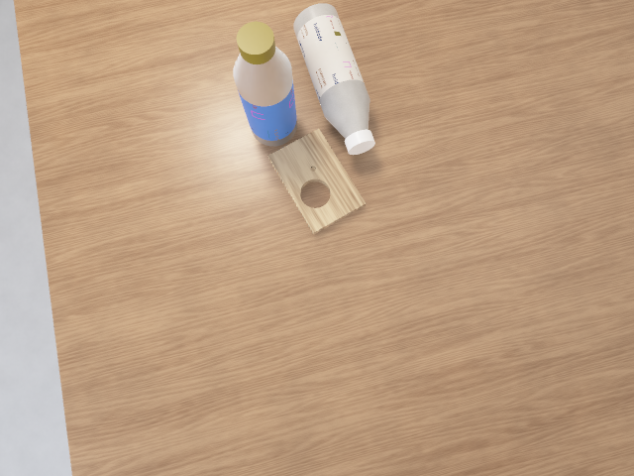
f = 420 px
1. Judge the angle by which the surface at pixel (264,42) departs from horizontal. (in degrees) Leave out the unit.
0
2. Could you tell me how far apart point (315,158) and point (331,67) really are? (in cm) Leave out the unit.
9.4
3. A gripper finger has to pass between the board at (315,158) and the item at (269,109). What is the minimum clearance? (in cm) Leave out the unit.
0.6
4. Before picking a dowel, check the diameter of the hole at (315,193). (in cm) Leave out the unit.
3.3
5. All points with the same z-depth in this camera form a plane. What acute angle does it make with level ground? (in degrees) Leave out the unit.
12
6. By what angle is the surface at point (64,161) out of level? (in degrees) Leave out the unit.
0
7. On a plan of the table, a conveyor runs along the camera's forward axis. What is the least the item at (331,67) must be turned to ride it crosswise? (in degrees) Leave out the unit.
72
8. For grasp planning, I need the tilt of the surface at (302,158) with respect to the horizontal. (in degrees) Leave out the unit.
0
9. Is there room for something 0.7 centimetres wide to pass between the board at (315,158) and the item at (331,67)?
Yes
